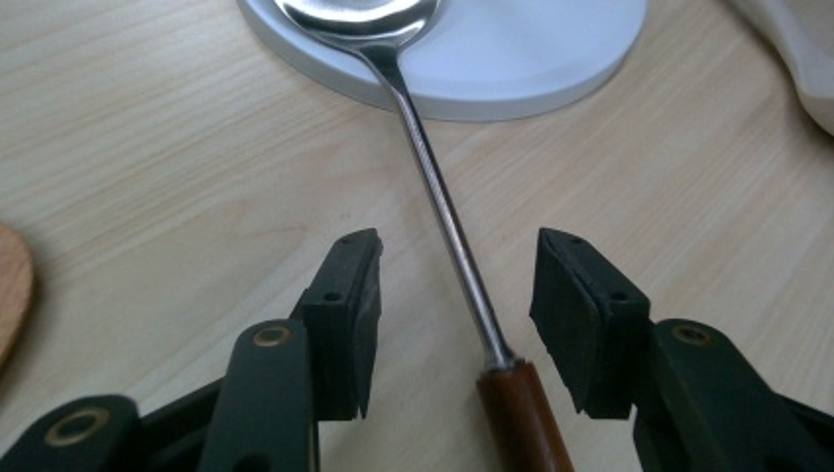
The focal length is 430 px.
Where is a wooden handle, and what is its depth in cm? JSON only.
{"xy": [520, 415], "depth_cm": 11.4}
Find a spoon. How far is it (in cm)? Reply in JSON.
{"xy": [368, 28], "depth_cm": 17.8}
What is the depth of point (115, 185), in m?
0.15
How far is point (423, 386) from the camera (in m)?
0.13
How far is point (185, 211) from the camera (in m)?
0.15
